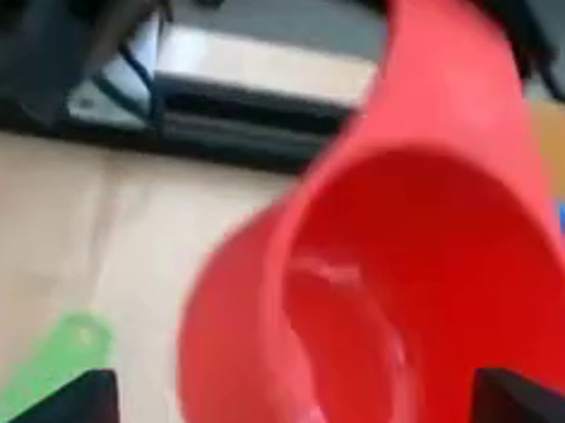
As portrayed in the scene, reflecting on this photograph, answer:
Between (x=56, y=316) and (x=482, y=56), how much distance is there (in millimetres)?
270

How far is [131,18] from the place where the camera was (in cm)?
19.3

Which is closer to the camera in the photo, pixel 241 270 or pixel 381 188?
pixel 241 270

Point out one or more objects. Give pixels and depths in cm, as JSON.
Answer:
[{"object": "red bowl", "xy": [371, 371], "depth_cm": 16.8}]

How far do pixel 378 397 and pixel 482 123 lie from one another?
6.0 cm

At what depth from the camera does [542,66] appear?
17.9cm

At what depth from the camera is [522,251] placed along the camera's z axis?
0.156 m

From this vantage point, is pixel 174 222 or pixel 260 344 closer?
pixel 260 344

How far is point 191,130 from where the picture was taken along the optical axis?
1.627ft

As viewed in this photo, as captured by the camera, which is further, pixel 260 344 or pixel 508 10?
pixel 508 10

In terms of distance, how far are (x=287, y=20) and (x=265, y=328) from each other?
2.741 m

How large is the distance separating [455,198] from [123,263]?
0.286 metres

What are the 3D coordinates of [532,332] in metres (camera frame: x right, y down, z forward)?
(0.049, 0.024, 0.157)

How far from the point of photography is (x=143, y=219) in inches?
17.51

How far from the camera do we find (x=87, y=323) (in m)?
0.356

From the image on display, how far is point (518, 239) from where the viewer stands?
15.5 cm

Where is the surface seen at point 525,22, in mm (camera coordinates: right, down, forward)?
(51, -39, 172)

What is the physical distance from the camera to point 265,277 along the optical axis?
11.6 centimetres
